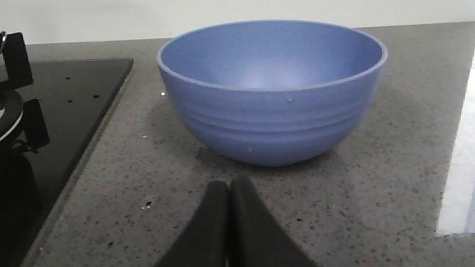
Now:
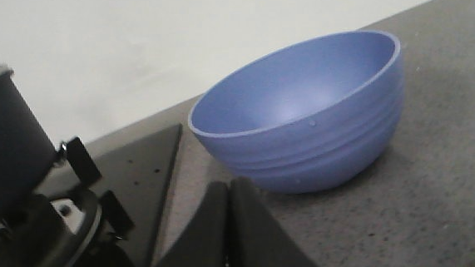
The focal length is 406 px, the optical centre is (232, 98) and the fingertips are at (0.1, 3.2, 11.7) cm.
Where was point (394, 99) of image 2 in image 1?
[364, 103]
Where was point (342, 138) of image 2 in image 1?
[308, 122]
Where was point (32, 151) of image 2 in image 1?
out of view
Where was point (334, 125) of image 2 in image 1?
[307, 107]
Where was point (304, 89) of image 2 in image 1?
[277, 66]
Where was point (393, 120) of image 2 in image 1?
[355, 122]
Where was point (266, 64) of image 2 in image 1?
[249, 29]
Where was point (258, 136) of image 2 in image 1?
[232, 94]
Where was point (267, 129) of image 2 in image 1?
[243, 90]
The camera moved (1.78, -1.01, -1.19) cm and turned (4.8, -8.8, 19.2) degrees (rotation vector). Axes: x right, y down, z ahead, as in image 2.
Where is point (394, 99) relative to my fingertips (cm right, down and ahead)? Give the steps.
In image 1: (364, 103)
Lens distortion: small
Corrected for the turn = (364, 103) rotated by (-4.8, 8.8, -19.2) degrees = (436, 81)
Parallax in x = 436 - 394 = 42 px
Pixels from centre = 436 - 232 = 204 px
Depth = (focal length * move right - pixels from centre * move ahead) / parallax = (406 * 1.78 - 204 * (-1.19)) / 42 = (722.68 - (-242.76)) / 42 = 965.44 / 42 = 23.0 cm
Right of the camera = (x - centre x) * depth / focal length = (394 - 232) * 23.0 / 406 = 9.2 cm
Down from the camera = (y - centre y) * depth / focal length = (99 - 98) * 23.0 / 406 = 0.1 cm
From the fingertips = (right, down, depth) - fingertips = (9.2, 0.1, 23.0) - (0.1, 3.2, 11.7) = (9.1, -3.1, 11.3) cm
Would the fingertips close on that exact spot? no
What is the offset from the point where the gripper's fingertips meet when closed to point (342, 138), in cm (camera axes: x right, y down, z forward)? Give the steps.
In image 1: (308, 122)
Lens distortion: small
Corrected for the turn = (308, 122) rotated by (-4.8, 8.8, -19.2) degrees = (384, 119)
Parallax in x = 384 - 342 = 42 px
Pixels from centre = 384 - 232 = 152 px
Depth = (focal length * move right - pixels from centre * move ahead) / parallax = (406 * 1.78 - 152 * (-1.19)) / 42 = (722.68 - (-180.88)) / 42 = 903.56 / 42 = 21.5 cm
Right of the camera = (x - centre x) * depth / focal length = (342 - 232) * 21.5 / 406 = 5.8 cm
Down from the camera = (y - centre y) * depth / focal length = (138 - 98) * 21.5 / 406 = 2.1 cm
From the fingertips = (right, down, depth) - fingertips = (5.8, 2.1, 21.5) - (0.1, 3.2, 11.7) = (5.7, -1.1, 9.8) cm
Would the fingertips close on that exact spot? no
